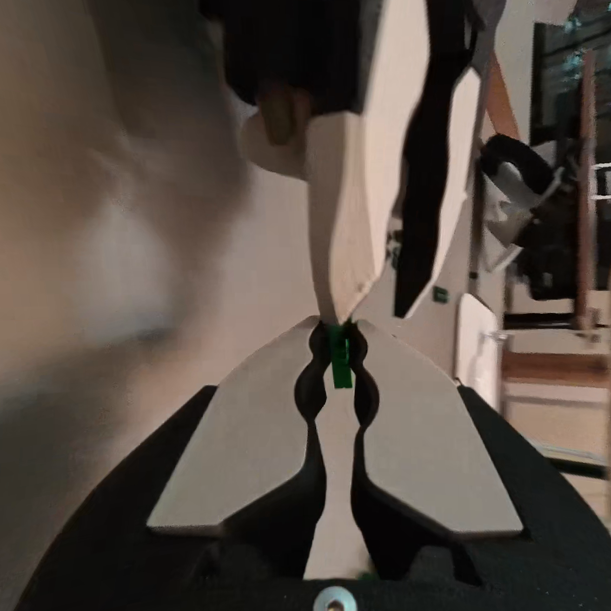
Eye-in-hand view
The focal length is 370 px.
Of the two, the surface at 293,499 and the green plate at 341,362, the one nearest the camera is the surface at 293,499.
The camera sees the surface at 304,403 at a depth of 9 cm.
Measured from the camera, the closer of the surface at 553,279 and the surface at 40,411 is the surface at 40,411.
In camera coordinates, the surface at 127,74 has a depth of 16 cm.
The range from the camera to the surface at 539,341 is 339 cm.
A straight line from the surface at 539,341 to the green plate at 341,362 would be 397 cm long.
The surface at 249,286 is at a depth of 19 cm.
From the surface at 304,403 to the surface at 40,411 it is 9 cm.
